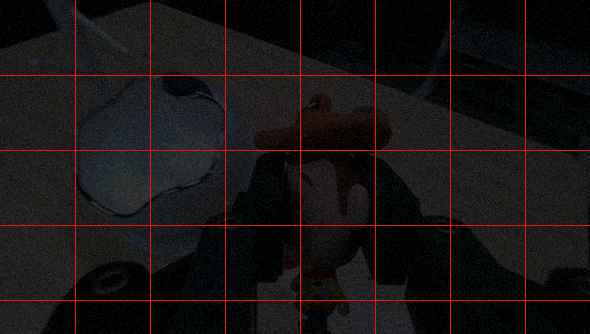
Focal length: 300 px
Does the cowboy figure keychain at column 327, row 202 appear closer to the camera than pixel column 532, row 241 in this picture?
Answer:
yep
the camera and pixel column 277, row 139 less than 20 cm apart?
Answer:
yep
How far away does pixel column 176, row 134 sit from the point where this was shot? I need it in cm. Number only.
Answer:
28
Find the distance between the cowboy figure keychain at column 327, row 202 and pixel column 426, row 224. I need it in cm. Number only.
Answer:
3
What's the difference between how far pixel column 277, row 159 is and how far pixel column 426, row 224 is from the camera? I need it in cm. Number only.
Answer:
3
